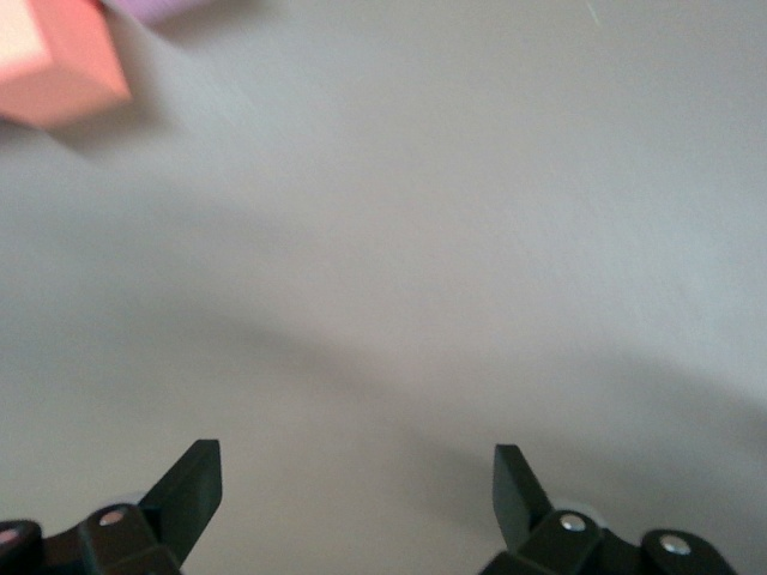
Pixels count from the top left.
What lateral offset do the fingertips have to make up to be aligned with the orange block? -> 14.8 cm to the left.
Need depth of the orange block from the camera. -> Approximately 22.3 cm.
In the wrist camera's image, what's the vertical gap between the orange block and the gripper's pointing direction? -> 16.6 cm up.
